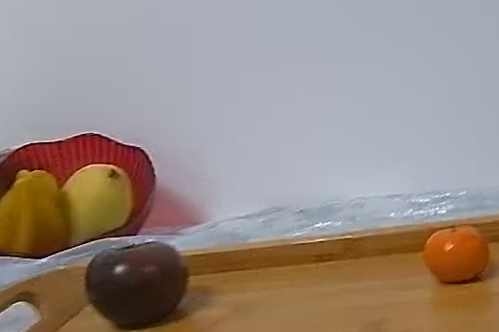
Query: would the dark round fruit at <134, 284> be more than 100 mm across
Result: no
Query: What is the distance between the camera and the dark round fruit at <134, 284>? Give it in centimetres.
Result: 39.9 cm
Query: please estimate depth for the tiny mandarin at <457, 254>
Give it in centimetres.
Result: 39.2 cm
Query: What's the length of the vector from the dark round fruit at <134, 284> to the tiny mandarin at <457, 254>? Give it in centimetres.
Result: 19.0 cm
